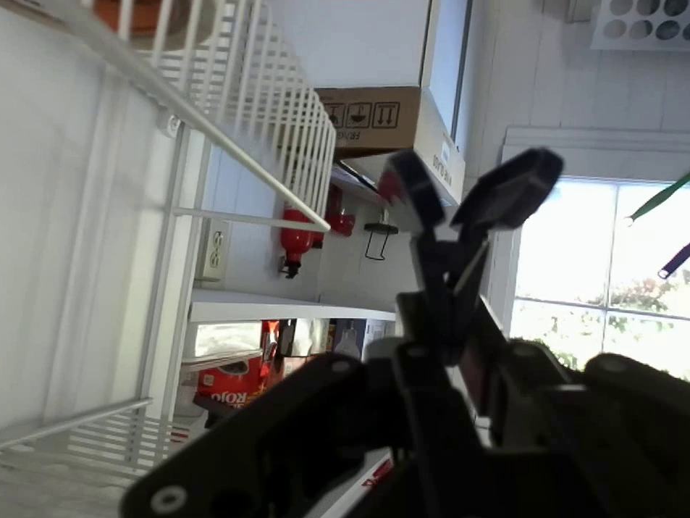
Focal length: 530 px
Going by depth from the camera, is pixel column 45, row 158 the nearer one relative to pixel column 662, row 292? Write 1 for yes and 0 for no. Answer: 1
What's the distance to pixel column 688, row 377 from the camera position (m)? Answer: 1.29
dist pixel column 688, row 377 to pixel column 65, row 151 (m)? Answer: 1.45
What's the depth of pixel column 349, row 266 in this frame (m)? Answer: 1.48
